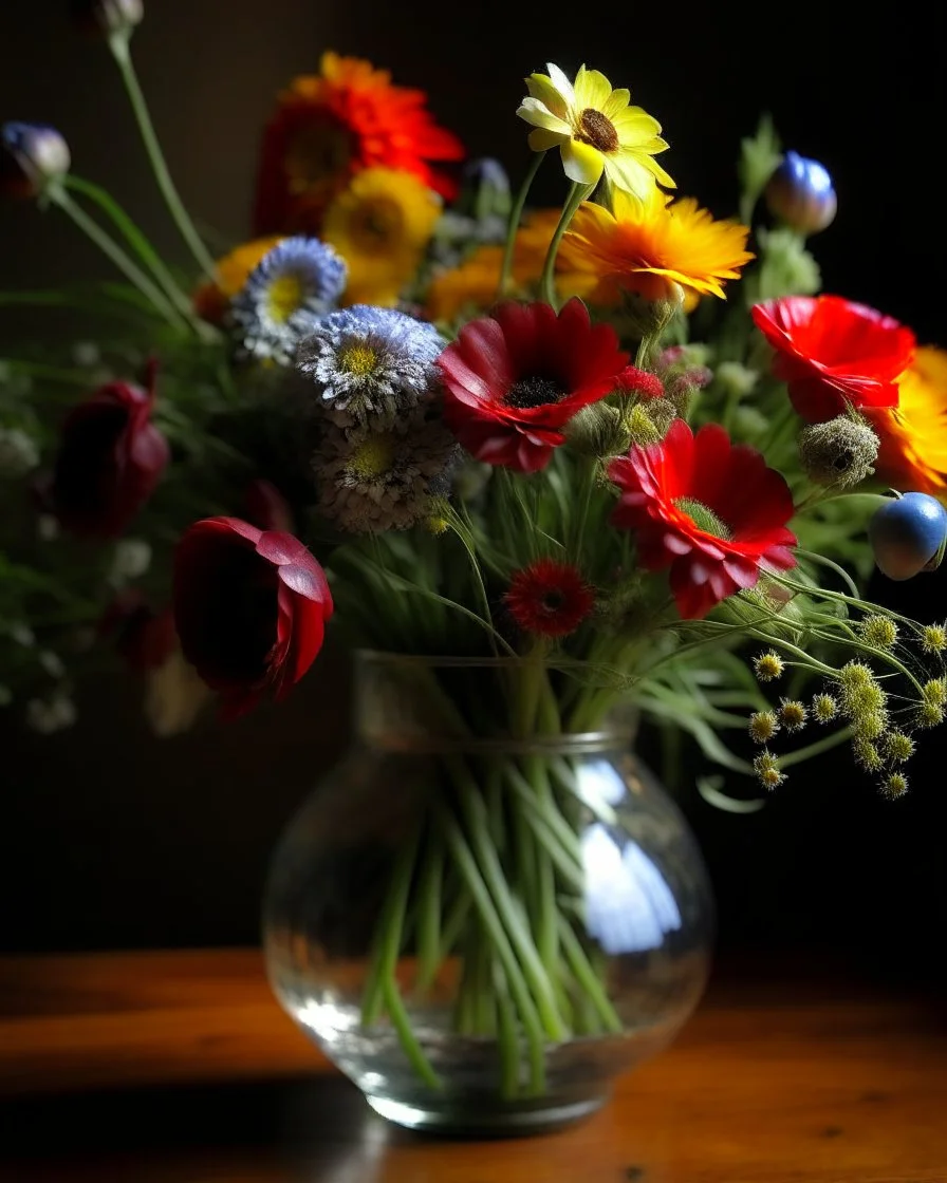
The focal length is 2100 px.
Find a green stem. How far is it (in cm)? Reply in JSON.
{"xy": [156, 154], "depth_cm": 92.6}
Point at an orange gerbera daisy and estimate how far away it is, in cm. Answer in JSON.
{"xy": [342, 141], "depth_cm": 92.7}
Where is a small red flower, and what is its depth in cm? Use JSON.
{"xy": [703, 513], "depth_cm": 73.0}
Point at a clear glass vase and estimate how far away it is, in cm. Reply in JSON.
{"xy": [488, 898], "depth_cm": 82.9}
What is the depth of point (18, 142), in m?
0.90
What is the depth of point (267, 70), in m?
1.14
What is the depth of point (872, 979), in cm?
108.9
